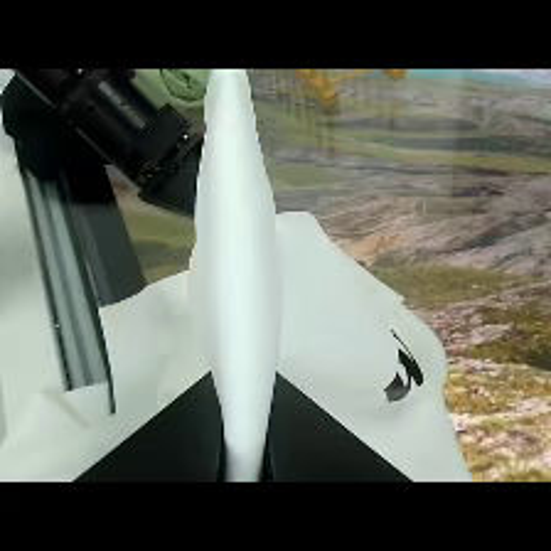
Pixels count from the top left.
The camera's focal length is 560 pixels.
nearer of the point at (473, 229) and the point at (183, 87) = point at (473, 229)
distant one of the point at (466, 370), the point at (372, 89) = point at (372, 89)
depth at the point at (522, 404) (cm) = 48
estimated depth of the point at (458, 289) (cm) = 56
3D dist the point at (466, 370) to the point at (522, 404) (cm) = 5
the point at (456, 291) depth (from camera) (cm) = 56
